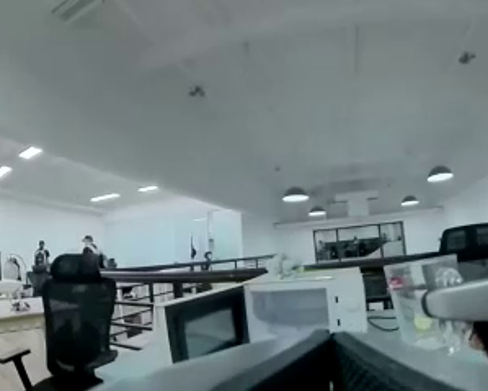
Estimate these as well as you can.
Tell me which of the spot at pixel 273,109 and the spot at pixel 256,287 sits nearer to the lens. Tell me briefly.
The closer one is the spot at pixel 256,287.
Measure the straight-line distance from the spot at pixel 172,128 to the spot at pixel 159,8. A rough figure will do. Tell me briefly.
Best guess: 1.8m.
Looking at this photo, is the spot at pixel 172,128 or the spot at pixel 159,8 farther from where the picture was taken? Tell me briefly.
Probably the spot at pixel 172,128.
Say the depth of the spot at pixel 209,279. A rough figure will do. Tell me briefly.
The depth is 1.6m.
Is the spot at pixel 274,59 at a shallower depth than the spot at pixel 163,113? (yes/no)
yes
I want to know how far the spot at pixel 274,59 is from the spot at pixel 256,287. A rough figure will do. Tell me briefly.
About 3.1m apart.
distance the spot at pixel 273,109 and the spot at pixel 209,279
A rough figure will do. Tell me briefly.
It comes to 3.2m.
